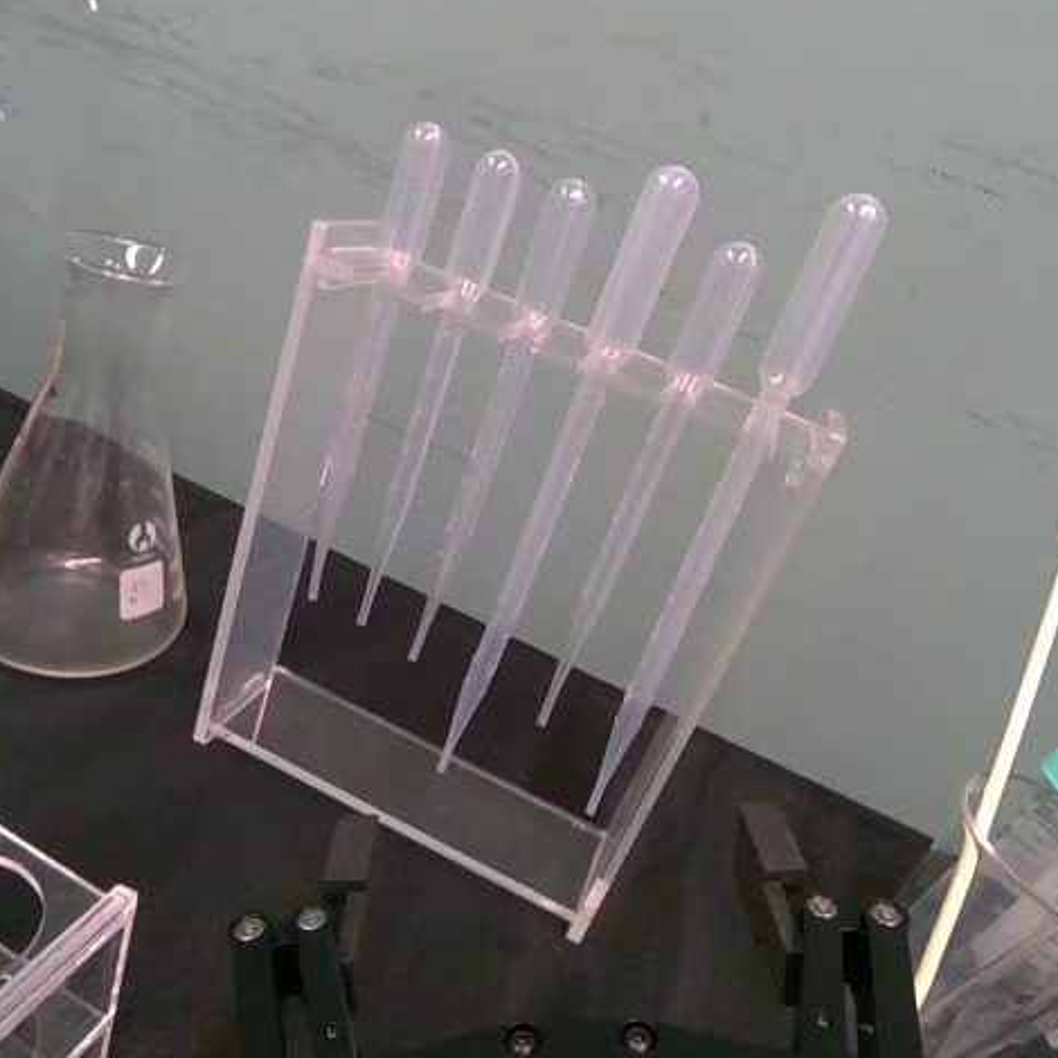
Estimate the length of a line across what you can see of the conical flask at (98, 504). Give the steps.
Physical span ≈ 15.4 cm
Opposite edges: (43, 674), (177, 265)
Apparent span = √((177 − 43)² + (674 − 265)²) = 430 px
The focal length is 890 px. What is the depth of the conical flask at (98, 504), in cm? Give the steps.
Depth = focal length × physical span ÷ apparent span = 890 × 15.4 ÷ 430 = 31.9 cm
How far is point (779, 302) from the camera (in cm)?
61.2
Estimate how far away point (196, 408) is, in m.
0.802
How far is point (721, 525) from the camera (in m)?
0.256
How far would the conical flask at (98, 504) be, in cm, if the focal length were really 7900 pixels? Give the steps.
Depth = focal length × physical span ÷ apparent span = 7900 × 15.4 ÷ 430 = 282.9 cm
